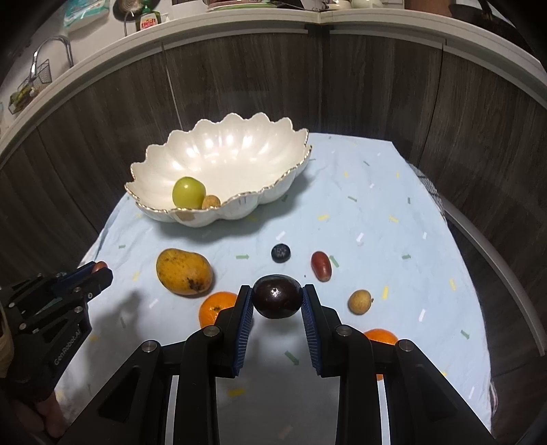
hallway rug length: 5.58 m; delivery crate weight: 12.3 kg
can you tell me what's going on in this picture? black robot arms are working over a table with a pale covering, where a wavy-edged bowl and several fruit-like objects are laid out in front of dark wooden cabinets.
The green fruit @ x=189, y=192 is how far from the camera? About 24.9 cm
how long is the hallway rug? 5.58 m
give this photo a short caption robot arms sorting through a spread of fruit-like items on a kitchen table.
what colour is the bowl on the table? the bowl is white.
